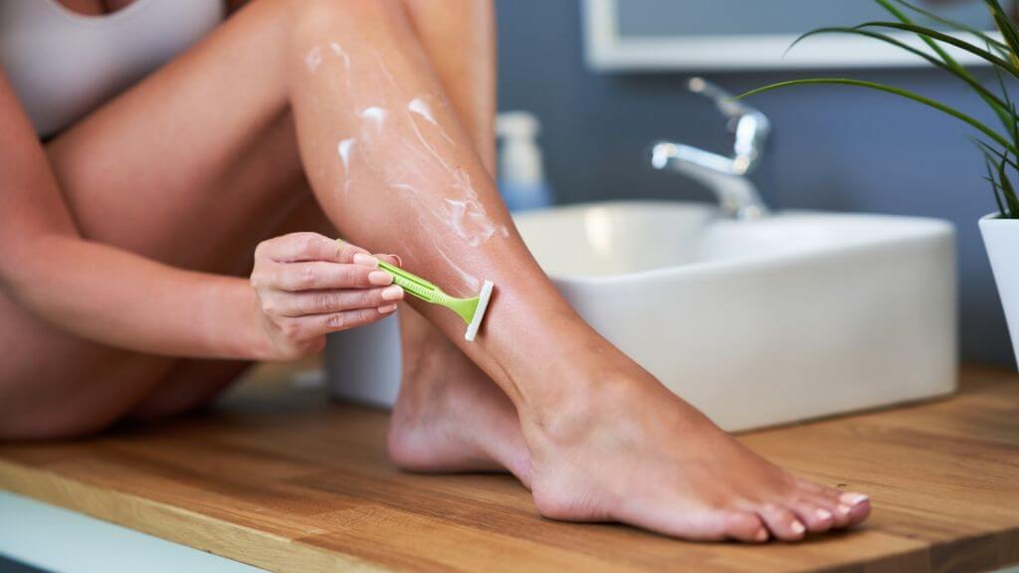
- farther from camera: the white sink basin at 738,309 or the white bottle at 520,162? Use a full sentence.
- Looking at the white sink basin at 738,309 and the white bottle at 520,162, the one further back is the white bottle.
- How far does the white sink basin at 738,309 extend at its longest? Use a full sentence.
- The longest visible dimension of the white sink basin at 738,309 is 47 cm.
- Using depth, how far is the white sink basin at 738,309 from the white bottle at 520,162? Use a full sentence.
- The distance separating the white sink basin at 738,309 and the white bottle at 520,162 is roughly 49 cm.
- Give me the depth of the green razor at 444,298. Use a full sentence.
- The green razor at 444,298 has a depth from the camera of 141 cm.
